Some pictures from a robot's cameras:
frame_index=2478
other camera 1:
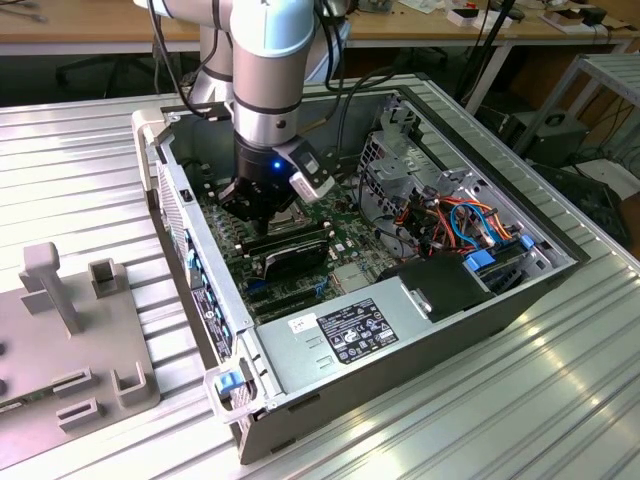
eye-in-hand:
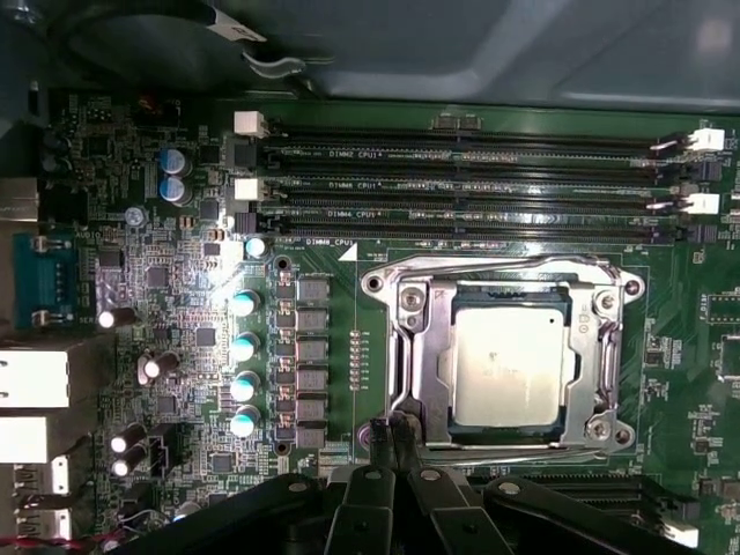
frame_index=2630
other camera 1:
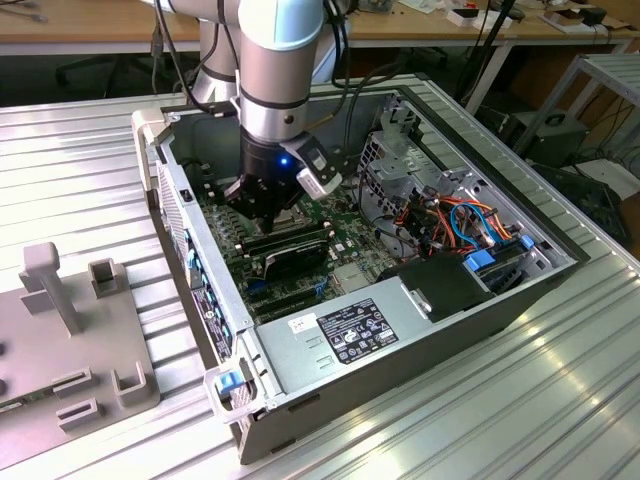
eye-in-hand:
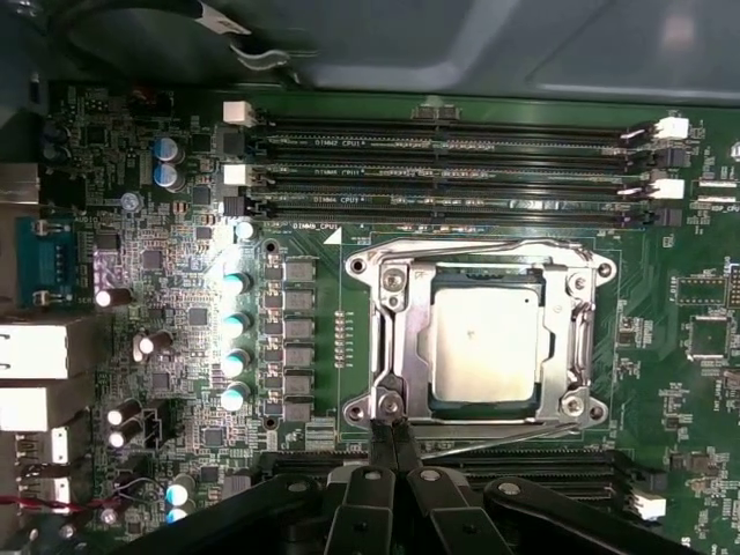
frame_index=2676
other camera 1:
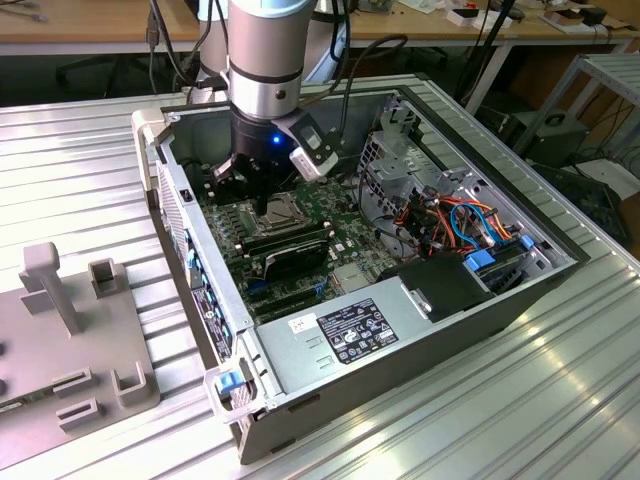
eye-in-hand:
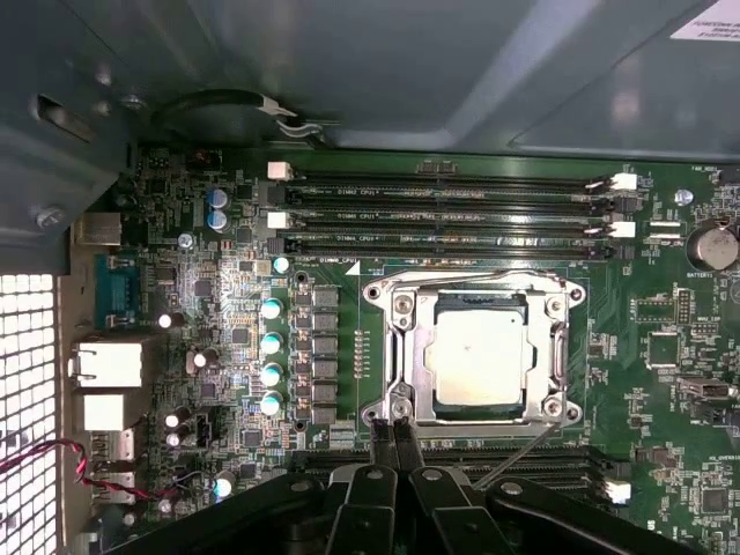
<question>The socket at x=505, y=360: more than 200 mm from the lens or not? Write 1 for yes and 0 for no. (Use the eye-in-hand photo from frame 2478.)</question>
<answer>0</answer>
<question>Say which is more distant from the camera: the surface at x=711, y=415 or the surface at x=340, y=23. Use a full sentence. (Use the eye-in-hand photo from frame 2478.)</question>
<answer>Measured from the camera, the farther of the surface at x=711, y=415 and the surface at x=340, y=23 is the surface at x=711, y=415.</answer>
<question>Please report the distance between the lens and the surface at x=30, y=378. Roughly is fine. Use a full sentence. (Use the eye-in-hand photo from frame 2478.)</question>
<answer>The z-distance from the camera to the surface at x=30, y=378 is 132 mm.</answer>
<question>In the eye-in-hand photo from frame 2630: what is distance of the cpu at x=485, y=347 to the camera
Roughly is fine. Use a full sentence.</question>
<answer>The estimated depth of the cpu at x=485, y=347 from the camera is 170 mm.</answer>
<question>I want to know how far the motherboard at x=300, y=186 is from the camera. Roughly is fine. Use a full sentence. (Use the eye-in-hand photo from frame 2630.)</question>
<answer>The estimated depth of the motherboard at x=300, y=186 from the camera is 168 mm.</answer>
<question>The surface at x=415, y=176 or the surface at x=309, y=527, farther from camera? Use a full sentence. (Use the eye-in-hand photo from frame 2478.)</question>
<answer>Comparing how far the surface at x=415, y=176 and the surface at x=309, y=527 are from the camera, the farther is the surface at x=415, y=176.</answer>
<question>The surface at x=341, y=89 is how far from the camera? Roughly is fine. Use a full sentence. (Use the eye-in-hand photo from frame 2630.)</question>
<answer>Relative to the camera, the surface at x=341, y=89 sits at a depth of 170 mm.</answer>
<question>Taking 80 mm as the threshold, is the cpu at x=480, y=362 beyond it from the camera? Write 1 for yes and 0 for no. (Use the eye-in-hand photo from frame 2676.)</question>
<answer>1</answer>
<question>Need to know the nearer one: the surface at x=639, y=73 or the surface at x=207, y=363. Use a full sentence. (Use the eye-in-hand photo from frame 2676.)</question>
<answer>Of the surface at x=639, y=73 and the surface at x=207, y=363, the one in front from the camera's view is the surface at x=639, y=73.</answer>
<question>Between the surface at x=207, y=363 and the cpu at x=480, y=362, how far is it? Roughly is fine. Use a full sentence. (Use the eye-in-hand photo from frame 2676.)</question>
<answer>The straight-line distance between the cpu at x=480, y=362 and the surface at x=207, y=363 is 120 mm.</answer>
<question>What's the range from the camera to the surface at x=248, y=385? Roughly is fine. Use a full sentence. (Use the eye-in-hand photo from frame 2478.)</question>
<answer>The z-distance from the camera to the surface at x=248, y=385 is 157 mm.</answer>
